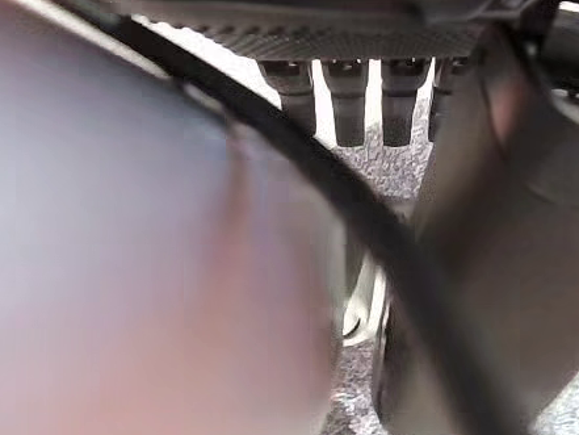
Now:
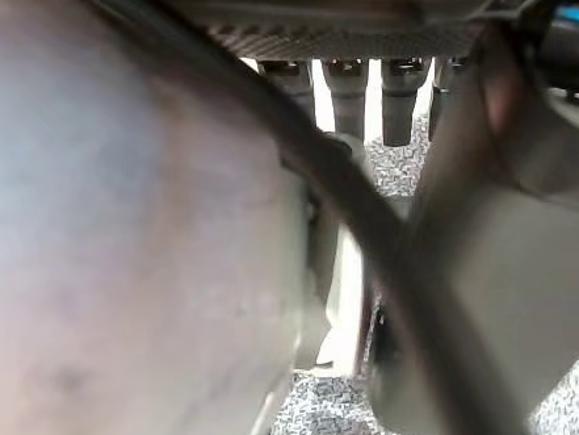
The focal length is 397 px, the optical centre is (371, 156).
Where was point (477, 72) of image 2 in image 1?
on the gripper
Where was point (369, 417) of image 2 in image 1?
[340, 395]
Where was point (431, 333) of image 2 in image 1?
on the gripper
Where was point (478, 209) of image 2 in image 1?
on the gripper
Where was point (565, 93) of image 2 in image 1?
on the gripper
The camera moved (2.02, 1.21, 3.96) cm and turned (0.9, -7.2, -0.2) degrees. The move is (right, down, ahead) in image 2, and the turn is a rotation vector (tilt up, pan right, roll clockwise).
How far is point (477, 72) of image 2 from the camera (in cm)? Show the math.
Match in image 1: it moves with the camera, so can't triangulate
Depth by eye ≈ 5.9 cm
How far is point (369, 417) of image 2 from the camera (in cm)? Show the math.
Match in image 1: (340, 395)
Lens distortion: small
Without the rotation = (340, 395) rotated by (-0.9, 7.2, 0.2) degrees = (389, 403)
Parallax in x = 389 - 369 = 20 px
Pixels from centre = 389 - 371 = 18 px
Depth = (focal length × move right - pixels from centre × move ahead) / parallax = (397 × 2.02 - 18 × 3.96) / 20 = (801.94 - 71.28) / 20 = 730.66 / 20 = 36.5 cm
